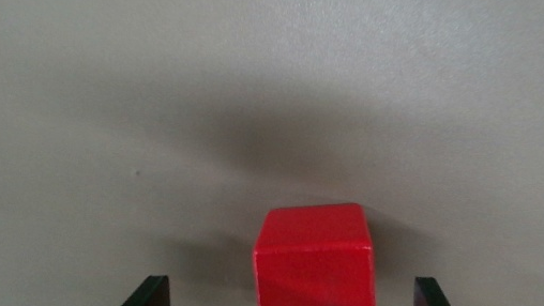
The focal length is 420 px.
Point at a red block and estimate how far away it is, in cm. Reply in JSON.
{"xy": [314, 277], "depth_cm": 17.1}
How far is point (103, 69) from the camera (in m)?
0.208
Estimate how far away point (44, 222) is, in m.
0.221
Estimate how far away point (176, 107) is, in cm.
21.0
